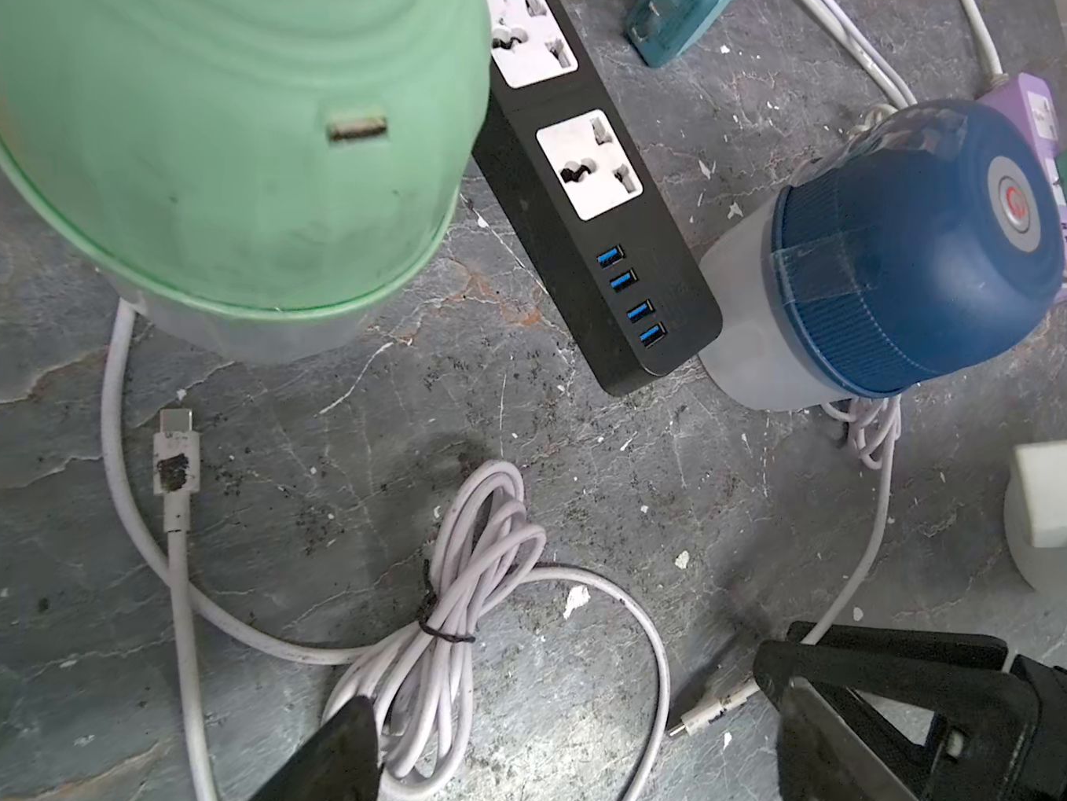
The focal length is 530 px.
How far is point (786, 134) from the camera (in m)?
0.299
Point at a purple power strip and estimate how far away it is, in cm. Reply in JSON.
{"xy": [1024, 100], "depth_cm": 38.4}
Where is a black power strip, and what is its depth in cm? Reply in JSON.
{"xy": [558, 155], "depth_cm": 19.0}
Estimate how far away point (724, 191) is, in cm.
26.9
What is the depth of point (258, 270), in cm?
9.2
